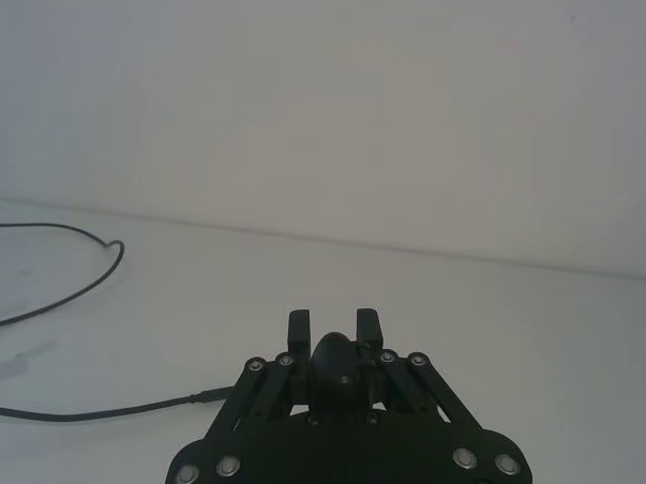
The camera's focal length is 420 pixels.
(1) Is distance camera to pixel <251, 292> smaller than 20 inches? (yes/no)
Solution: Yes
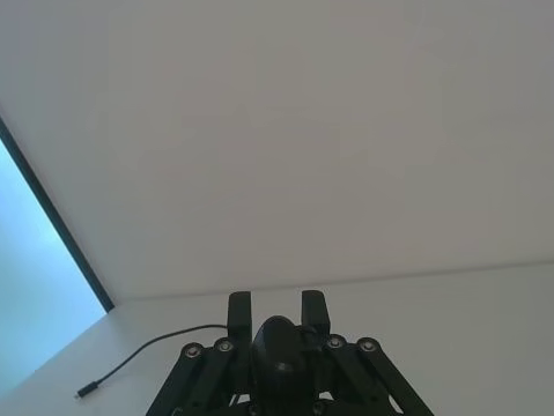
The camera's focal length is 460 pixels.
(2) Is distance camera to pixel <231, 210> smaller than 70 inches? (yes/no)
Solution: Yes
